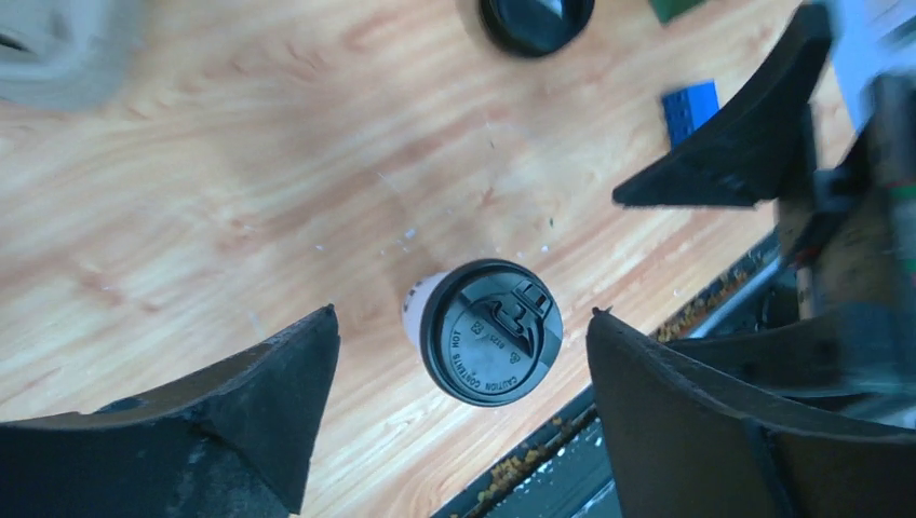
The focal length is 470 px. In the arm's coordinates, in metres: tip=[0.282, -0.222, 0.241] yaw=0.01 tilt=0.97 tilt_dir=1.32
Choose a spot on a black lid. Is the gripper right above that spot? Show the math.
Black lid: pixel (490, 326)
Where the gripper would land: (359, 295)
Gap right in the image ≈ 0.059 m
Gap up in the image ≈ -0.015 m
Image right, in the arm's axes = (cos(yaw), sin(yaw)) = (cos(0.01), sin(0.01)) = (1.000, 0.010)
Image up, in the arm's axes = (-sin(yaw), cos(yaw)) = (-0.010, 1.000)
Move = gap right * image right + gap up * image up = 0.059 * (1.000, 0.010) + (-0.015) * (-0.010, 1.000) = (0.059, -0.014) m
Goal = tip + move = (0.282, -0.222) + (0.059, -0.014) = (0.341, -0.236) m
Length of the move = sqrt(0.059^2 + (-0.014)^2) = 0.061 m
Lined up (within 0.02 m)? 0.061 >= 0.02, so no
